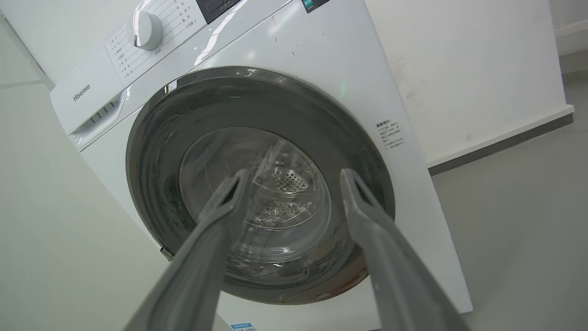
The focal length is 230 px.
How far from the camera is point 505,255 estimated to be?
0.56 meters

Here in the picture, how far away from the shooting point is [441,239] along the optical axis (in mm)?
418

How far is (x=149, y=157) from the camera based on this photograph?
419mm

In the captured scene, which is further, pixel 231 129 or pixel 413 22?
pixel 413 22

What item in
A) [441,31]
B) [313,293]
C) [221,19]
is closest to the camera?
[221,19]

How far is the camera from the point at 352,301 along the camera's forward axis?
1.731ft

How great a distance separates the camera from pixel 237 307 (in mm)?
606

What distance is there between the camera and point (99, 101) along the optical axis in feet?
1.45

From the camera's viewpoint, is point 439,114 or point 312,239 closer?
point 312,239

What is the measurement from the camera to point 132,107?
1.413 ft

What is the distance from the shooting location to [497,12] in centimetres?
70.7

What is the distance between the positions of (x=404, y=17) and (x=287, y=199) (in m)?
0.76

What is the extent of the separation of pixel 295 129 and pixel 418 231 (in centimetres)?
30.3

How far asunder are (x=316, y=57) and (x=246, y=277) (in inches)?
18.85

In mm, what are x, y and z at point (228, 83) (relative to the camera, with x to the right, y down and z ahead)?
(-91, -114, 327)

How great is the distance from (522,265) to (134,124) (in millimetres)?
902

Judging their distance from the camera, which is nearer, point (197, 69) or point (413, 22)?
point (197, 69)

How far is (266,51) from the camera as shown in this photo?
1.126ft

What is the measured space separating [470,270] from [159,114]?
801 mm

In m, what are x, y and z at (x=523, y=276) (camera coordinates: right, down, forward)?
(0.537, 0.263, 0.493)

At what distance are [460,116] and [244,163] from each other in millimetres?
874

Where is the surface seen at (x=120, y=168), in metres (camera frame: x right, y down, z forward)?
(-0.358, 0.012, 0.467)

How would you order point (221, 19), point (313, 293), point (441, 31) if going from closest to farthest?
1. point (221, 19)
2. point (313, 293)
3. point (441, 31)
